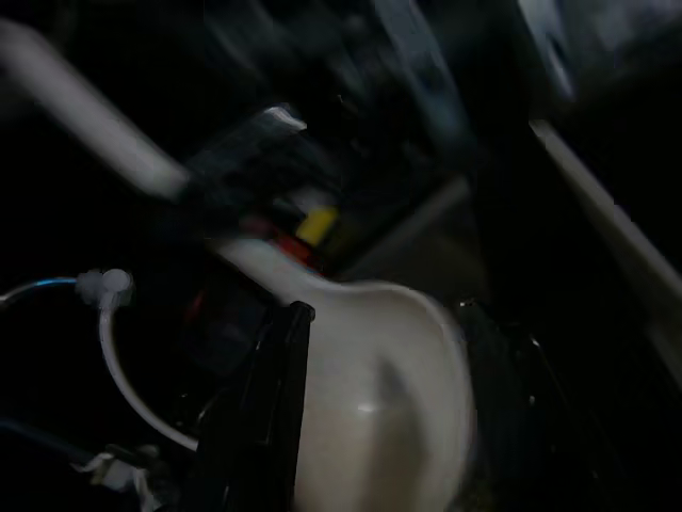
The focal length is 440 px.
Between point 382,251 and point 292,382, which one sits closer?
point 292,382

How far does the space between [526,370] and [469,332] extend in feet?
0.065

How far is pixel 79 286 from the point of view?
473 millimetres

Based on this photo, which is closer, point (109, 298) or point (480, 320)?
point (480, 320)

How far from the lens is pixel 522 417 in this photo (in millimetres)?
73

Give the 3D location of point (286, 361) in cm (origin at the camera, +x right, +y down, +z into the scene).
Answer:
(-1.1, 1.9, 7.9)

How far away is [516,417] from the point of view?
2.92 inches

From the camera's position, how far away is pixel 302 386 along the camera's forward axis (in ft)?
0.281

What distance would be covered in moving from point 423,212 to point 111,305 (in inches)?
15.75

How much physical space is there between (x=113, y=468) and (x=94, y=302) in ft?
0.584

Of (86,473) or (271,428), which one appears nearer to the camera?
(271,428)

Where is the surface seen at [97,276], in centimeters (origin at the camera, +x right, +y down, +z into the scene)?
(-27.6, 2.3, 47.8)

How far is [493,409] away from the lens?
0.261 ft

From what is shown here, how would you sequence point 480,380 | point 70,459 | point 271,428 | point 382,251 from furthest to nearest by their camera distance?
point 382,251
point 70,459
point 480,380
point 271,428

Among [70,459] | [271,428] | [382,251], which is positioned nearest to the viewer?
[271,428]

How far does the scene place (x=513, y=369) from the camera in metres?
0.079

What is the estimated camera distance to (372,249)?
0.642 metres

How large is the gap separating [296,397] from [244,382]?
1.1 centimetres

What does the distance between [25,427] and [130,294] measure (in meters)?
0.162

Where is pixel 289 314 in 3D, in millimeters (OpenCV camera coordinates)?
(-12, 13, 96)

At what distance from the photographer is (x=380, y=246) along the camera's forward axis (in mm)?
634

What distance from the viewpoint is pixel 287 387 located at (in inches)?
2.95
